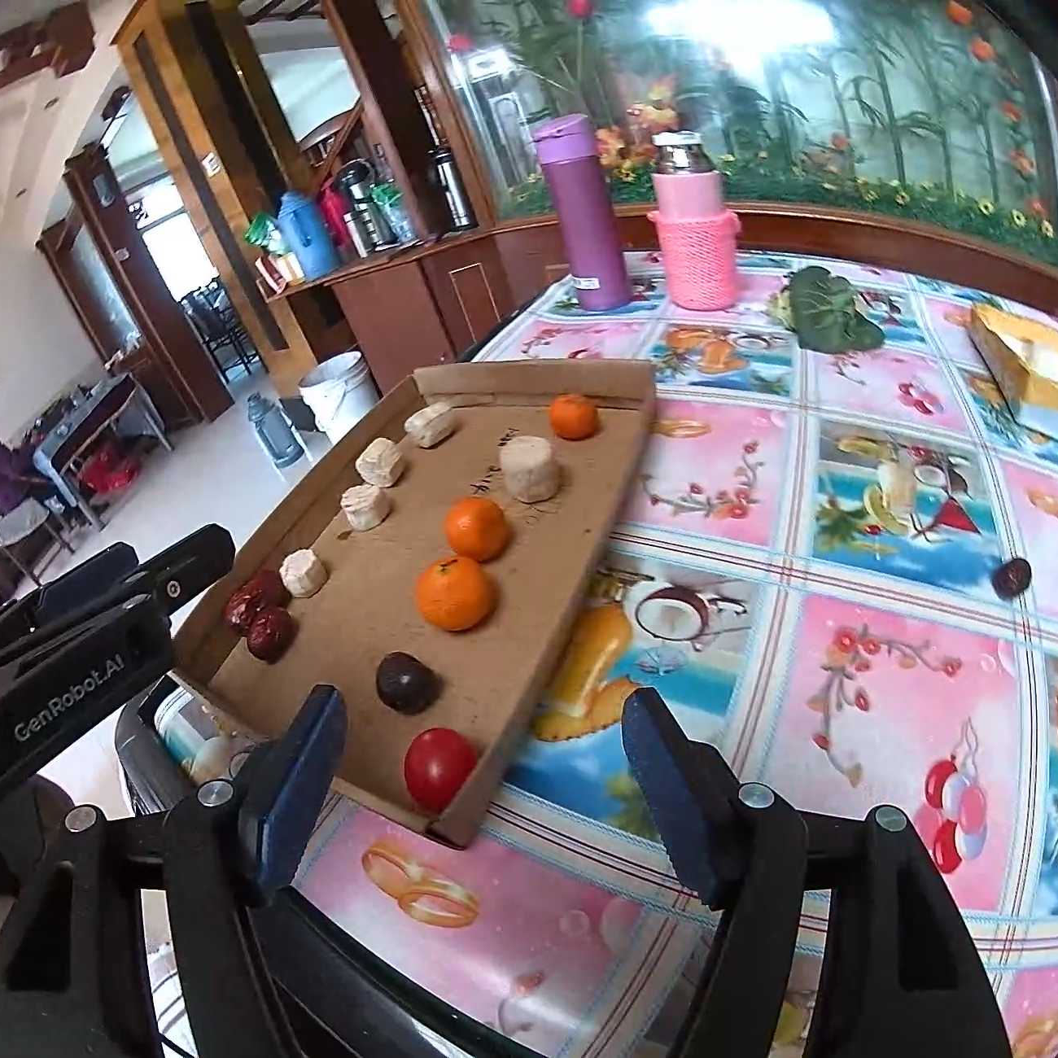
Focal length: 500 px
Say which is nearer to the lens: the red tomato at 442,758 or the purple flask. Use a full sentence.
Between the red tomato at 442,758 and the purple flask, the one more in the foreground is the red tomato.
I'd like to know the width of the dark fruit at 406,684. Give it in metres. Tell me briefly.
The dark fruit at 406,684 is approximately 0.029 metres in width.
